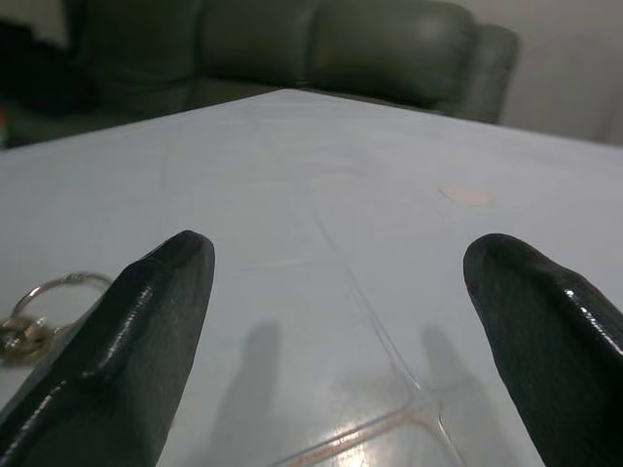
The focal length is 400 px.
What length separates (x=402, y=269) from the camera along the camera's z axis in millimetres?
237

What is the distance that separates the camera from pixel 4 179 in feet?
0.932

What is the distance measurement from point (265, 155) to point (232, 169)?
0.062 metres

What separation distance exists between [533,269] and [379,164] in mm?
354

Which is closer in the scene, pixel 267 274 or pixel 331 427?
pixel 331 427

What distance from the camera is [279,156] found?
1.345ft

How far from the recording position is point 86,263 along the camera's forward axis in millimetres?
207

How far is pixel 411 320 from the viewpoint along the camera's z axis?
197mm

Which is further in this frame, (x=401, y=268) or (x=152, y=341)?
(x=401, y=268)

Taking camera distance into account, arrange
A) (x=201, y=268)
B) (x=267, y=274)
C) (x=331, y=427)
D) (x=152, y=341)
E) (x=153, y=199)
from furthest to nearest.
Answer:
1. (x=153, y=199)
2. (x=267, y=274)
3. (x=331, y=427)
4. (x=201, y=268)
5. (x=152, y=341)

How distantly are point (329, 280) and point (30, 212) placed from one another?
194mm

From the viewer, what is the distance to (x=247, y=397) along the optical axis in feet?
0.483

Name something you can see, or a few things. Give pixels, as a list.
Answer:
- key ring (44, 305)

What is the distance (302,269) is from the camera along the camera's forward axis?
226 millimetres

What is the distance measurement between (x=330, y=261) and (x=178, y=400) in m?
0.165

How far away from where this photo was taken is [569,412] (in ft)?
0.212

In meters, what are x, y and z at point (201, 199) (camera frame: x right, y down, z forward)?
(-0.083, -0.021, 0.292)

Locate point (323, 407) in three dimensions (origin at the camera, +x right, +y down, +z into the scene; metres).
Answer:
(0.004, 0.068, 0.148)
